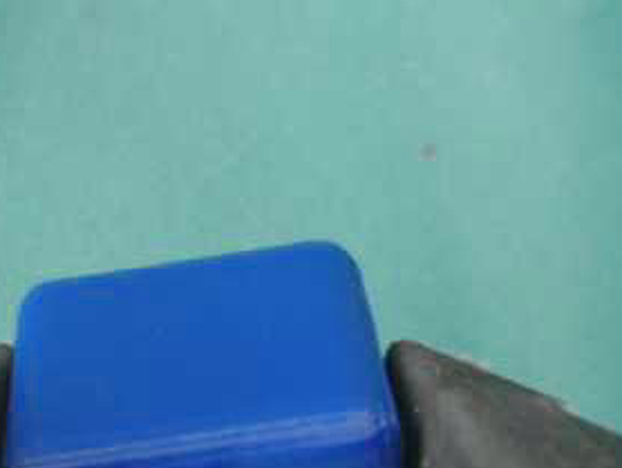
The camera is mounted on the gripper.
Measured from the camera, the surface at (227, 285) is 157 mm away.
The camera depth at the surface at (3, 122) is 291 mm.
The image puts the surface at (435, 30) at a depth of 314 mm.
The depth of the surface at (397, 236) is 299 mm.
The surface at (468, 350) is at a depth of 294 mm.
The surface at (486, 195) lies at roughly 305 mm from the camera.
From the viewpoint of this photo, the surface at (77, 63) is 298 mm away.
